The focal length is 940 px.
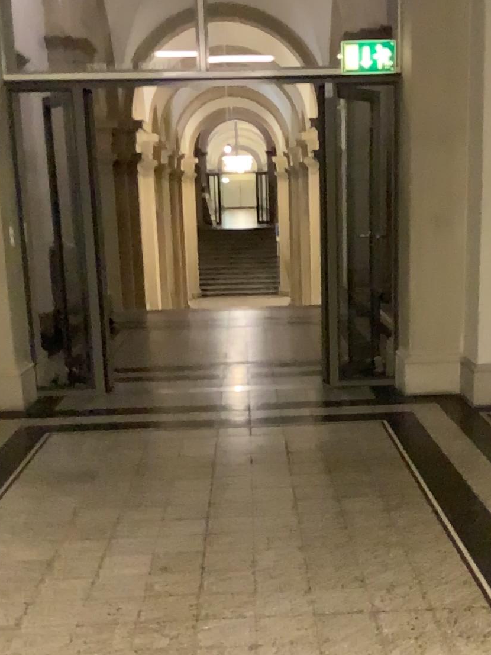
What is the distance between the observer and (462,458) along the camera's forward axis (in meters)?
4.87

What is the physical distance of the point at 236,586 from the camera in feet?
11.1

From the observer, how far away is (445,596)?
10.6ft

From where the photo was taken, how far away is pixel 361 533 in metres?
3.85

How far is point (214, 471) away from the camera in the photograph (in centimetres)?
475

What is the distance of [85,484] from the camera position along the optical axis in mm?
4606

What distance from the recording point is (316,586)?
11.0ft
